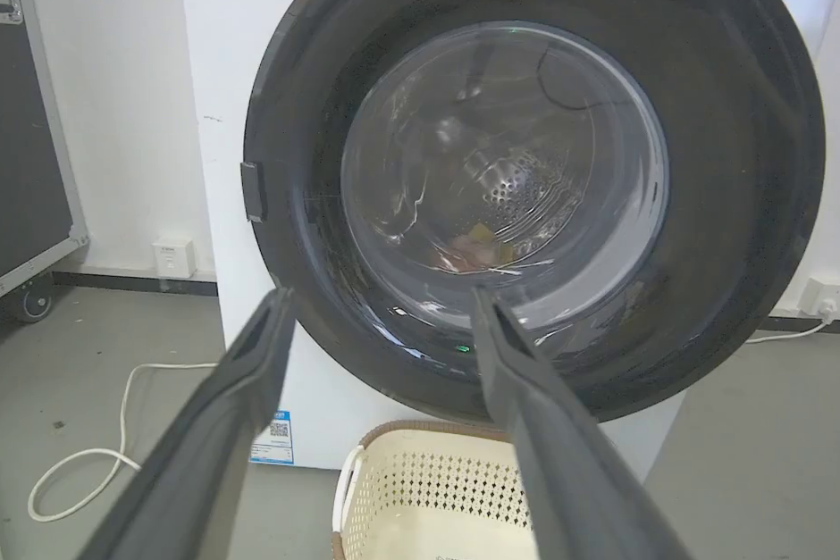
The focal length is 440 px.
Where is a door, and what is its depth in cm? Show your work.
Location: (737, 185)
Opposite edges: (243, 191), (821, 191)
Apparent size = 821 - 243 = 578 px
True size: about 50.8 cm
Distance from the camera = focal length * true size / apparent size = 440 * 50.8 / 578 = 38.7 cm
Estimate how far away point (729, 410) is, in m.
0.86
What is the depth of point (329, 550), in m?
0.59
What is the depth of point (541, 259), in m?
0.52
